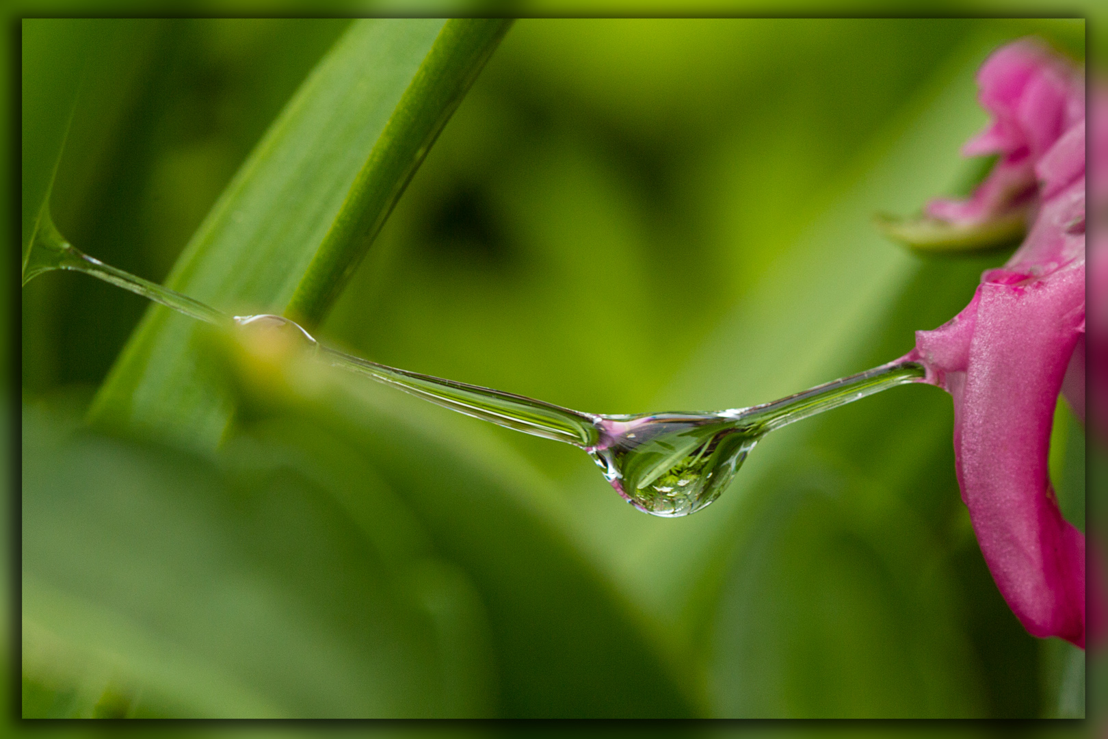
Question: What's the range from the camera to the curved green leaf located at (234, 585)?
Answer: 2.2 inches

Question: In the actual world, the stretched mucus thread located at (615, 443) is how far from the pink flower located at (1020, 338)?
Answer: 0.6 inches

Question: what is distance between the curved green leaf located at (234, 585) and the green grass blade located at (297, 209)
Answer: 0.6 inches

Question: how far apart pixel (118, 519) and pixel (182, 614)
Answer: 0.2 inches

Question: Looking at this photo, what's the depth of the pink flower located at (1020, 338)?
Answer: 1.8 inches

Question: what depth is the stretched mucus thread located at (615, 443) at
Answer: 1.9 inches

